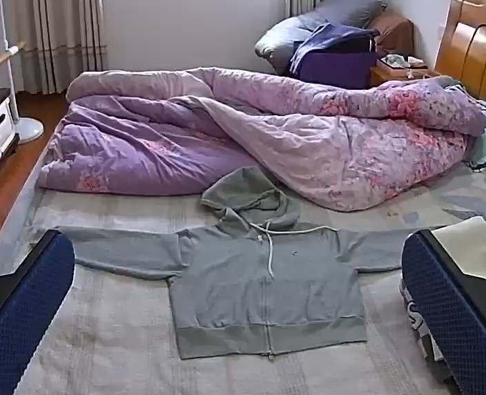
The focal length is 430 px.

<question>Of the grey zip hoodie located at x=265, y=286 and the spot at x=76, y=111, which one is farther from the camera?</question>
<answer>spot at x=76, y=111</answer>
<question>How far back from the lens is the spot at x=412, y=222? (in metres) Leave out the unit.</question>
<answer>1.25</answer>
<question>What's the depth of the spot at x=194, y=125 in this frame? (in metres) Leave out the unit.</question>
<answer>1.56</answer>
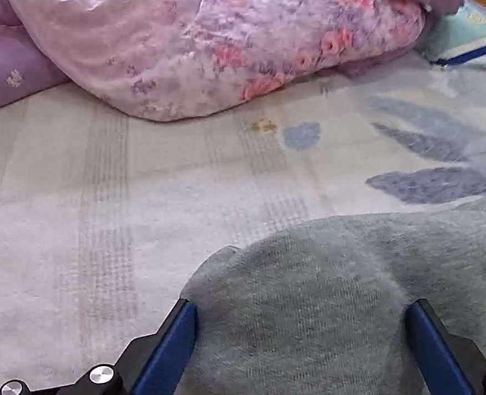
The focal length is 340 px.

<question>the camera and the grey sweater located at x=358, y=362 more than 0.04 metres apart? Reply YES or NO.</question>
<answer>YES.</answer>
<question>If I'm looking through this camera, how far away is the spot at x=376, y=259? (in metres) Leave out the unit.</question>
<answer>0.10</answer>
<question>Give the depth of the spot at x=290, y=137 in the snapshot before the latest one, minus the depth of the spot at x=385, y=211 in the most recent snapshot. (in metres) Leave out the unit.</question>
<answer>0.99</answer>
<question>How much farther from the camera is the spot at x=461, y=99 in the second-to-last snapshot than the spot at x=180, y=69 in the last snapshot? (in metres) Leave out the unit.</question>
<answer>0.92</answer>
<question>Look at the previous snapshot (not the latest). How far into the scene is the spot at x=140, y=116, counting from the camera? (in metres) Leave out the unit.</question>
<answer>1.62</answer>
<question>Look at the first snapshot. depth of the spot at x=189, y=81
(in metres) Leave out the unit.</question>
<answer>1.81</answer>
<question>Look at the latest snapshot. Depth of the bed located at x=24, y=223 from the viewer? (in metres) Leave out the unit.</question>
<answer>0.39</answer>
